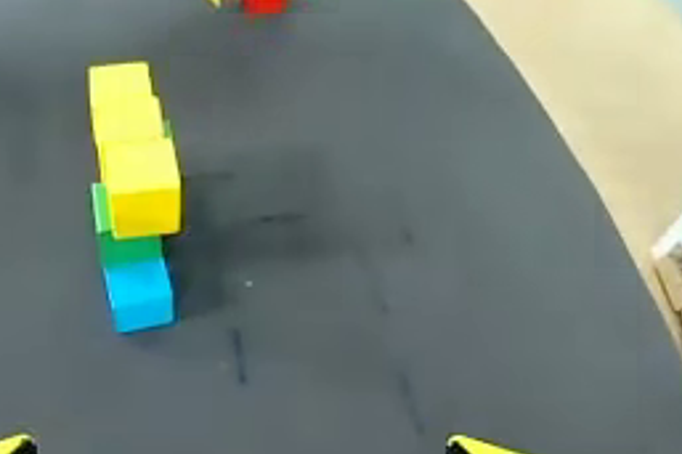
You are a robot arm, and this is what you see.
Q1. For grasp planning: is the width of the yellow cube near 141,168 more than 0.7 inches?
A1. yep

Q2. Picture the camera frozen in place: which way must the yellow cube near 141,168 move to reach the horizontal centre of the image?
A2. right

